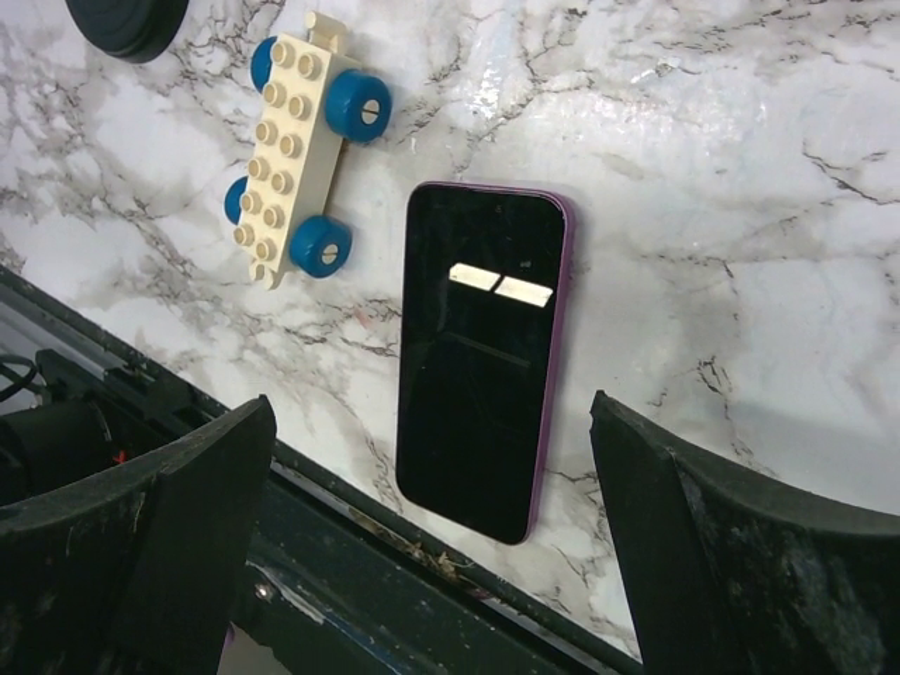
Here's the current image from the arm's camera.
**In image coordinates where y increases downward, which object has the smaller y value: the phone located at (488,249) or the toy brick car located at (324,101)?**
the toy brick car

**To increase the gap between the phone located at (488,249) and the toy brick car located at (324,101) by moving only the phone located at (488,249), do I sweep it right or left in the image?**
right

**Is this statement false or true: the phone located at (488,249) is not to the left of the toy brick car located at (324,101)?**
true

**Using screen coordinates where y increases downward, is the dy needed to move a cursor from the phone located at (488,249) to the toy brick car located at (324,101) positive or negative?**
negative

